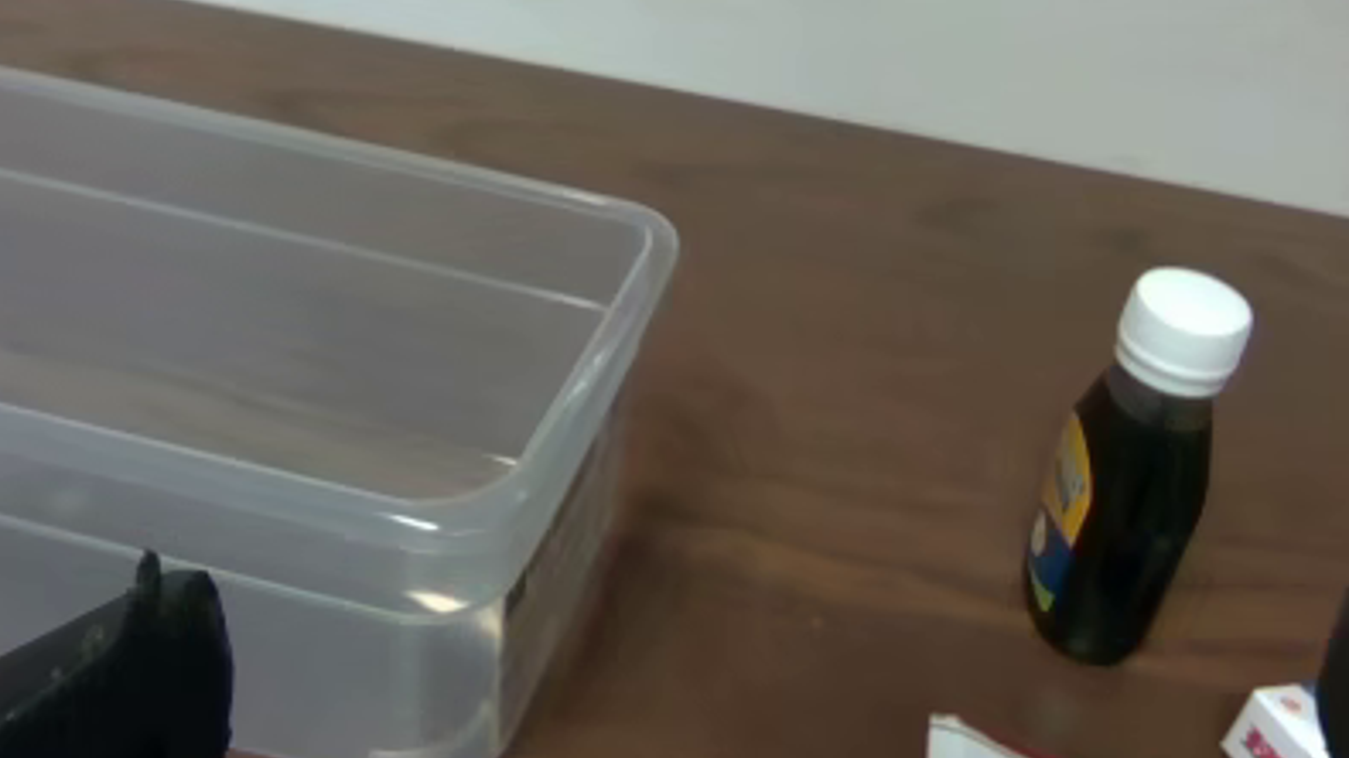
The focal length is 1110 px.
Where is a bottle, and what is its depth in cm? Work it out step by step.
Pixel: (1128, 476)
Edges: (1060, 438), (1208, 491)
Apparent size = √((1208 − 1060)² + (491 − 438)²) = 157 px
Actual size ≈ 4.0 cm
Distance = focal length × actual size ÷ apparent size = 1110 × 4.0 ÷ 157 = 28.3 cm
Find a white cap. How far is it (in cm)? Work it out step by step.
Pixel: (1186, 319)
Edges: (1123, 313), (1240, 352)
Apparent size = √((1240 − 1123)² + (352 − 313)²) = 123 px
Actual size ≈ 2.9 cm
Distance = focal length × actual size ÷ apparent size = 1110 × 2.9 ÷ 123 = 26.2 cm
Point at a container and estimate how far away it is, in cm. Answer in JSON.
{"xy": [104, 322], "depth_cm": 35.1}
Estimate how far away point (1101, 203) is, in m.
0.581
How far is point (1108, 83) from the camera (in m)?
0.578
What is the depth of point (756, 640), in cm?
31.4
